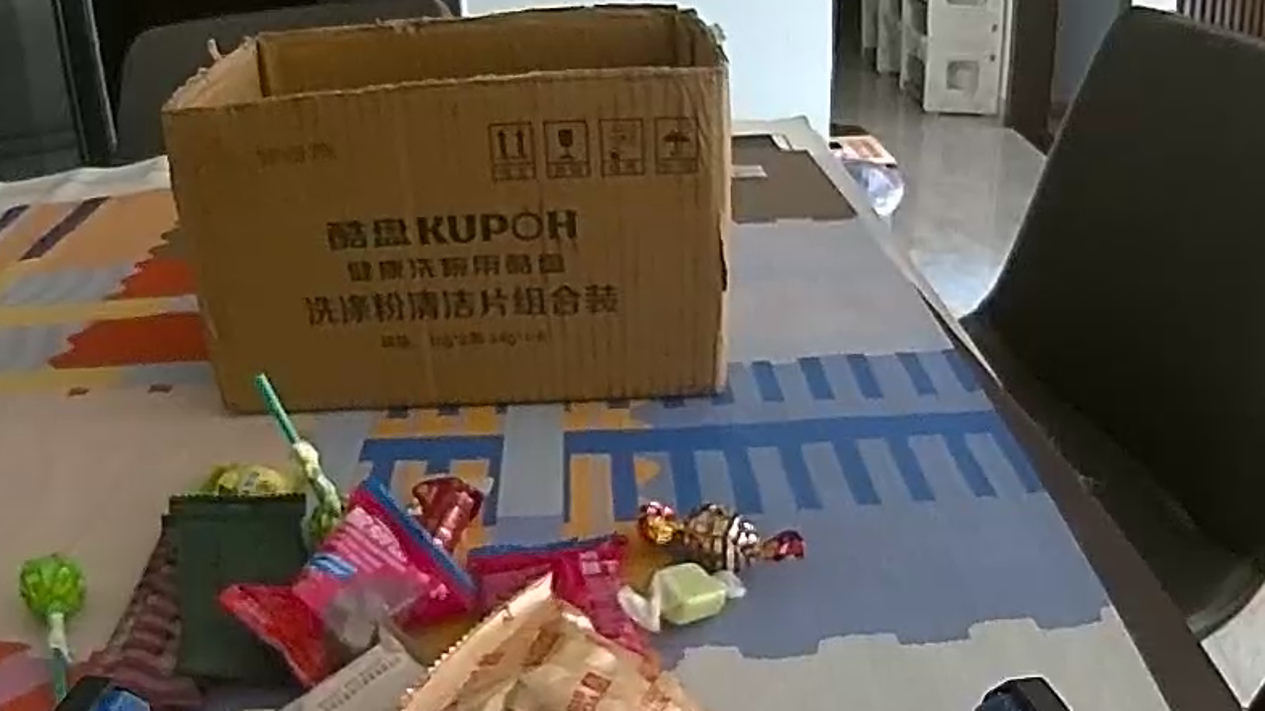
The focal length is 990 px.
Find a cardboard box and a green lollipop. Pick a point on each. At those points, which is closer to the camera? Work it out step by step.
Cardboard box: at (417, 214), depth ≈ 39.5 cm
Green lollipop: at (50, 584), depth ≈ 32.0 cm
Depths: 32.0 < 39.5
Answer: green lollipop
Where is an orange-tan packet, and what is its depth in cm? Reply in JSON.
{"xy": [543, 700], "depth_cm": 24.4}
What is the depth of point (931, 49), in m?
3.393
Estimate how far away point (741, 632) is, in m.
0.316
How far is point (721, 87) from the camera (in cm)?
36.7
